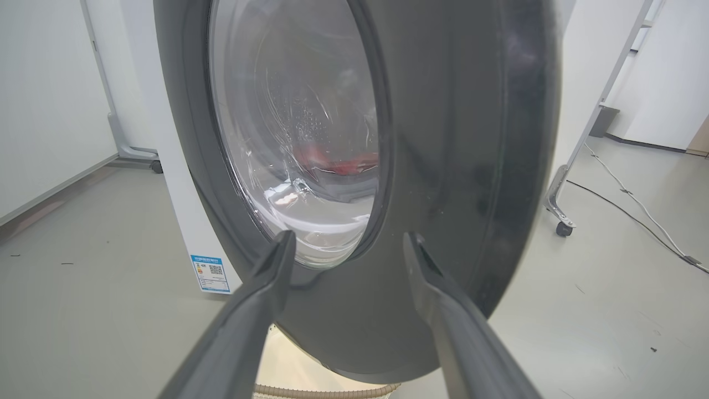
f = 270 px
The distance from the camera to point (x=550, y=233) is 1.00m.
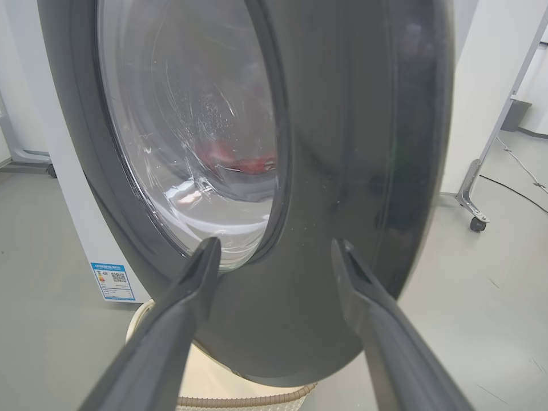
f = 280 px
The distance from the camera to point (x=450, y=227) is 1.01m.
